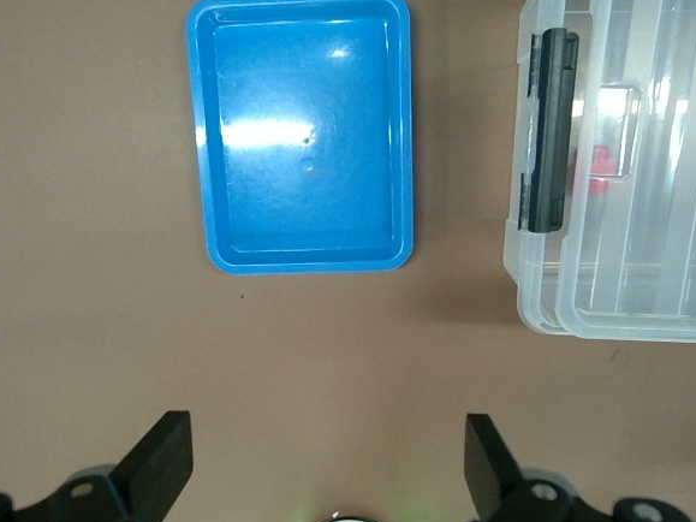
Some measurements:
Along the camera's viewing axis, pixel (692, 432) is 0.648 meters out.
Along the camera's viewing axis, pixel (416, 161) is 0.593 meters out.
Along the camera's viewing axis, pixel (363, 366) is 0.653 meters out.
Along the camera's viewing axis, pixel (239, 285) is 0.638 meters out.
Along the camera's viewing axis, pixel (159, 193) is 0.618 meters out.
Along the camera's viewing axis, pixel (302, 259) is 0.612 meters out.
